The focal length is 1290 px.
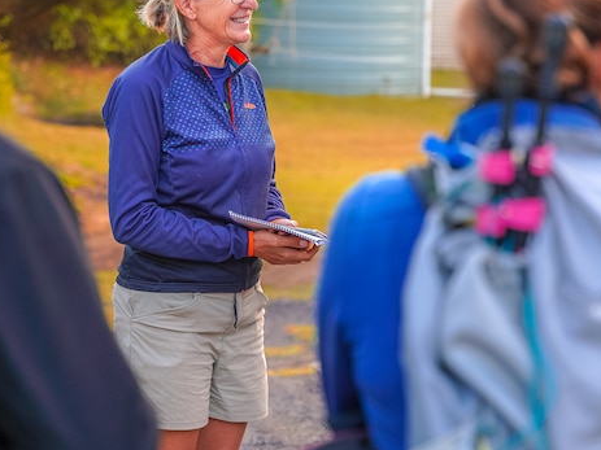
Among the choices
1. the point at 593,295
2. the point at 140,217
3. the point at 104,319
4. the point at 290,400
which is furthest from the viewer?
the point at 290,400

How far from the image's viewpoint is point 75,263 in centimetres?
192

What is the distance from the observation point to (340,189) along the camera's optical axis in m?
13.7

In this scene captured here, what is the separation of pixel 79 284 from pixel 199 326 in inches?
80.2

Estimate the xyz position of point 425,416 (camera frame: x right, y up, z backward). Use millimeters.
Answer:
(177, -273, -1823)

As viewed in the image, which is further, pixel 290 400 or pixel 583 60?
pixel 290 400

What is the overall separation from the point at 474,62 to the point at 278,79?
22.3 m

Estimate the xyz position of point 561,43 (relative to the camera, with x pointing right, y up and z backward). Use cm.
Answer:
(37, 25, -180)

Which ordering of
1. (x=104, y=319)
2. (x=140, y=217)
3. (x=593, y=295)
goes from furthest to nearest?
(x=140, y=217)
(x=104, y=319)
(x=593, y=295)

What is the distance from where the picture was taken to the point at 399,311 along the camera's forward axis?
1977 mm

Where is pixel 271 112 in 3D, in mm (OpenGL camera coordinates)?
(-468, 1856, -21271)

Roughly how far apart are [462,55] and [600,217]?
0.40 metres

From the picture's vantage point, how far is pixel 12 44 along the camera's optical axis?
427 inches

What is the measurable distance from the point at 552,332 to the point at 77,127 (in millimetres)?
14577

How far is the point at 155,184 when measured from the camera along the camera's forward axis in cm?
390

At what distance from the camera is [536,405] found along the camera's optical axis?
1.74m

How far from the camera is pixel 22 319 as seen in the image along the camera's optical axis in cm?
184

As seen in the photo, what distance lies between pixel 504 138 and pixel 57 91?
1572cm

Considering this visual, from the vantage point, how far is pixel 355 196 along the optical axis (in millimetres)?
2025

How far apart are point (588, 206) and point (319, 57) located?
22664 millimetres

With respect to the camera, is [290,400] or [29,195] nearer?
[29,195]

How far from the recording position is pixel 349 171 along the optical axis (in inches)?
595
